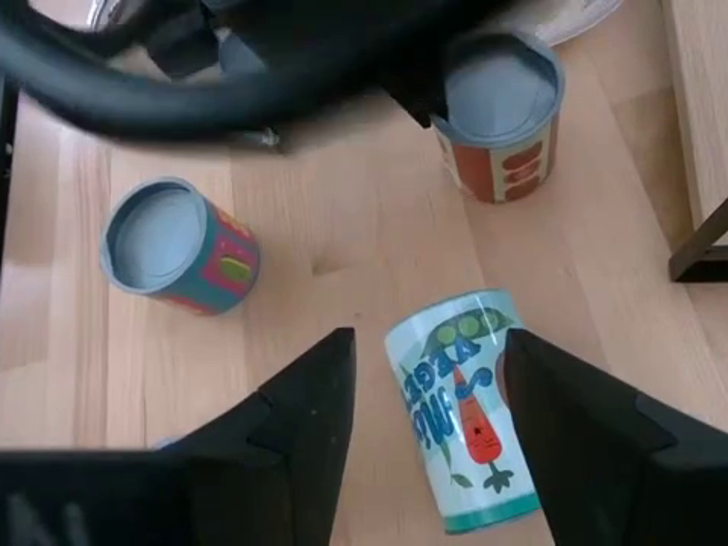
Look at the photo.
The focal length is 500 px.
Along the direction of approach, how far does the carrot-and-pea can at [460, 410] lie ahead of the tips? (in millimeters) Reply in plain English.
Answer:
Along the tool axis, the carrot-and-pea can at [460, 410] sits beyond the tool tip by 61mm.
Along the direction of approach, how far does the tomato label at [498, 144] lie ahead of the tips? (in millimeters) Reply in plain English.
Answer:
Along the tool axis, the tomato label at [498, 144] sits beyond the tool tip by 128mm.
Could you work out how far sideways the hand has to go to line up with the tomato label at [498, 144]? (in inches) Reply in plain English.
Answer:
The left/right displacement of the tomato label at [498, 144] relative to the tool tip is 1.5in to the right.
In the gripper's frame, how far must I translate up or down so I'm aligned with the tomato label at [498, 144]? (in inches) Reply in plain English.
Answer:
In gripper coordinates, the vertical correction needed to align with the tomato label at [498, 144] is 1.3in up.
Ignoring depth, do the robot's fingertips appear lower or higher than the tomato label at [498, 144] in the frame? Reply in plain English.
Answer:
The robot's fingertips are lower in the frame.
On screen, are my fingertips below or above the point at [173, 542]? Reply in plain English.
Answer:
In the camera image, the fingertips are above the point at [173, 542].
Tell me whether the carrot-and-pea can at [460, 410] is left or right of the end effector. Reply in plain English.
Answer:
To center on the carrot-and-pea can at [460, 410], the arm must translate right.
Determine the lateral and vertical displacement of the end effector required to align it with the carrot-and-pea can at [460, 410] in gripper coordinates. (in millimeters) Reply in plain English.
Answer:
To center the carrot-and-pea can at [460, 410] on the tool axis, the gripper moves 16mm to the right and 59mm down.
